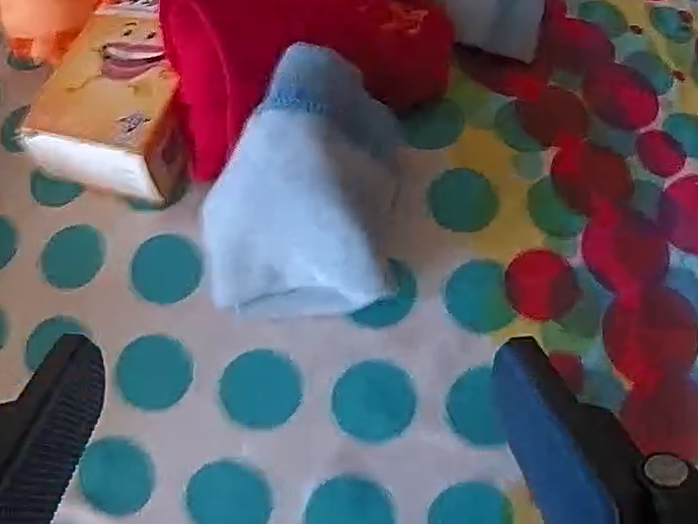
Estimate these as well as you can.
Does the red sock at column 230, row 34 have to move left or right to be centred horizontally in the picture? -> Right.
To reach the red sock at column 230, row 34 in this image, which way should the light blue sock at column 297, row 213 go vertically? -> Up.
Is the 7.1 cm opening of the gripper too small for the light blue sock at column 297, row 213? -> No.
